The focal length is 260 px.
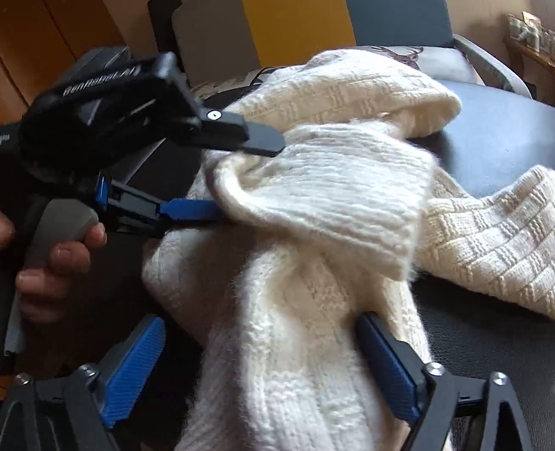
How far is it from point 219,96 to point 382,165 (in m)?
0.495

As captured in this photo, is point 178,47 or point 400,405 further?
point 178,47

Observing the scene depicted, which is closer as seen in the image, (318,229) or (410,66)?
(318,229)

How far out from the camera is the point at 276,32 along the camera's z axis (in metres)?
0.801

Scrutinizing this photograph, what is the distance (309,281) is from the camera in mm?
109

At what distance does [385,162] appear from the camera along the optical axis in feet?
0.386

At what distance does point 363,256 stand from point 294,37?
1.002 meters

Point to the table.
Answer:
(519, 134)

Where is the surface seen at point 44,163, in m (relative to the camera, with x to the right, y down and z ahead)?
(-0.113, -0.033, 0.088)

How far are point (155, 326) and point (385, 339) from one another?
0.094 m

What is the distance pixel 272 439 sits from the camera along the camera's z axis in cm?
6.6

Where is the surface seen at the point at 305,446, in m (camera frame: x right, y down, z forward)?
(0.011, 0.074, 0.064)

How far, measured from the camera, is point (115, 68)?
73 millimetres

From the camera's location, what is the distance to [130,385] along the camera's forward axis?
0.068 m

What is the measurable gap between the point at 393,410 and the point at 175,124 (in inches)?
5.57

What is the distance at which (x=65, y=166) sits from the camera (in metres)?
0.098

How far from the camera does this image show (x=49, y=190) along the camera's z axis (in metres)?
0.088

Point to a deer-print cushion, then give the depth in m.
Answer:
(413, 54), 0.583 m

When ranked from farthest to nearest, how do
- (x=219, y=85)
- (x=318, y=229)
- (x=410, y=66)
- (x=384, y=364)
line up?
(x=219, y=85) > (x=410, y=66) > (x=318, y=229) > (x=384, y=364)

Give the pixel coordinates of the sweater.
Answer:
[307,240]
